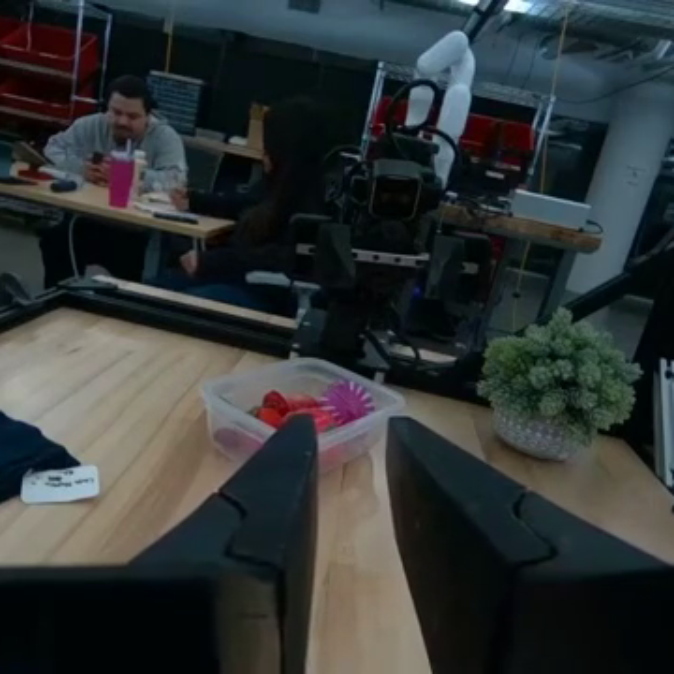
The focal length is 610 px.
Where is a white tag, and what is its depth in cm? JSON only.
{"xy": [62, 485], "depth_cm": 42.3}
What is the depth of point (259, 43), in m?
5.221
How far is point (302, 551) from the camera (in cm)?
7.3
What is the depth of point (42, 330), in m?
0.699
